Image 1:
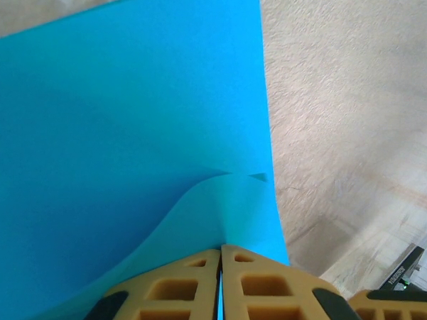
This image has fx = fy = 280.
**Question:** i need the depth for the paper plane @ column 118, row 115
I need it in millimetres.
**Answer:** 55

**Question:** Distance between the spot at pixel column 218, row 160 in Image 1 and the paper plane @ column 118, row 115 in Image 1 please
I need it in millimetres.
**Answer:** 31

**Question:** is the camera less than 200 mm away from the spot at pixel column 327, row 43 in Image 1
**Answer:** Yes

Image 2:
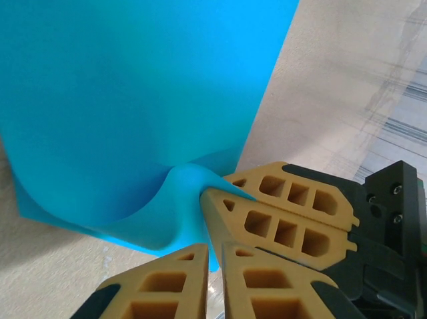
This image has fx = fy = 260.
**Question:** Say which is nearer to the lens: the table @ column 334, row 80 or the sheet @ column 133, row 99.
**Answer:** sheet

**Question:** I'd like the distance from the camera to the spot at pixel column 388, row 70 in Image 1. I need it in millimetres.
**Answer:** 119

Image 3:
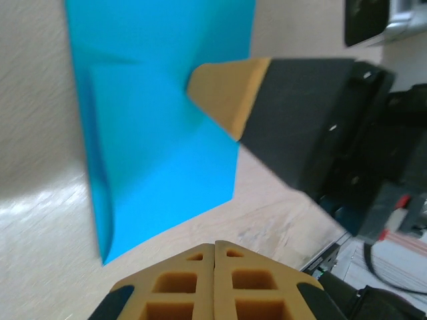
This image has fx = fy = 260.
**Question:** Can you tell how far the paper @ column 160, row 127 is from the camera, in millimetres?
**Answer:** 127

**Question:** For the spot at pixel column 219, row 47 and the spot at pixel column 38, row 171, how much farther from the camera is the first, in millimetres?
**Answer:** 39

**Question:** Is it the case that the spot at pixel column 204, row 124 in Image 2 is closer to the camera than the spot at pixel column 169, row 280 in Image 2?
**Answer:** No

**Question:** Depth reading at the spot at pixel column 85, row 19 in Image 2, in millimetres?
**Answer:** 56

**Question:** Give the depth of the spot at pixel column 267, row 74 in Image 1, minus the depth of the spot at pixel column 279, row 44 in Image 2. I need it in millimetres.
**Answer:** -38

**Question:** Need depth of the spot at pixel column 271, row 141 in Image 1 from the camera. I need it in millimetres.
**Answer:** 87

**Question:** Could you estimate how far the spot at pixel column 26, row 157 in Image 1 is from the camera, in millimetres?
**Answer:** 48

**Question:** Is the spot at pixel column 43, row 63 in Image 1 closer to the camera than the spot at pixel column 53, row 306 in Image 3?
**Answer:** Yes

